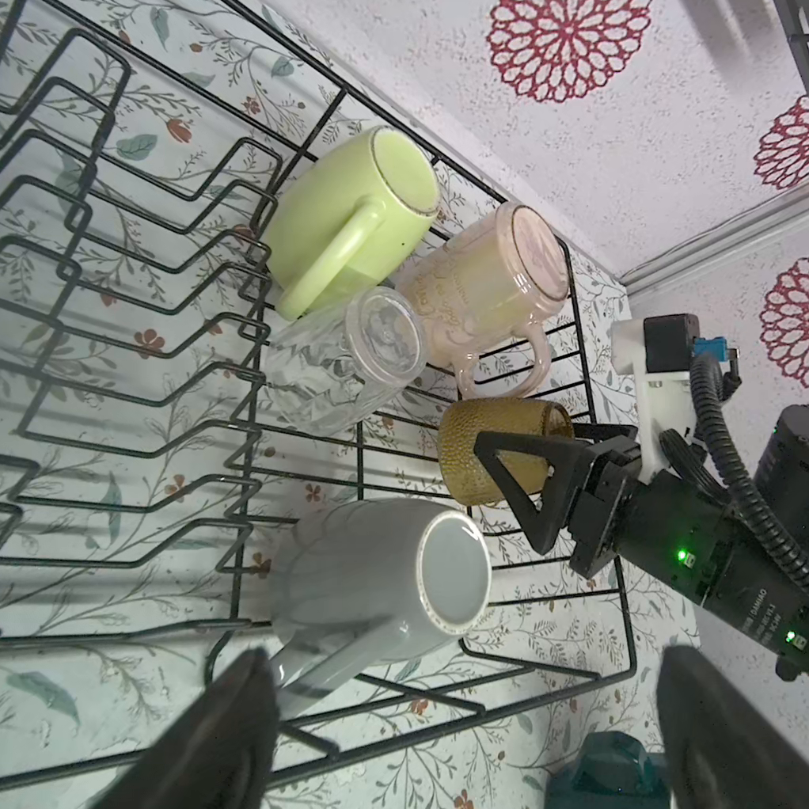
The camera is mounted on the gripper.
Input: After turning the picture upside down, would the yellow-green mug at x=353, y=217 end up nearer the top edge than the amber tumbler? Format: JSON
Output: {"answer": "no"}
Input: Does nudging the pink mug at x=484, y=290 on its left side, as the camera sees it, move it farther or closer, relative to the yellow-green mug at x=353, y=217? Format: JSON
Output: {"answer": "farther"}
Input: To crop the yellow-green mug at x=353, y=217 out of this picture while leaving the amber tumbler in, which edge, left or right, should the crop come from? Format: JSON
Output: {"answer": "left"}
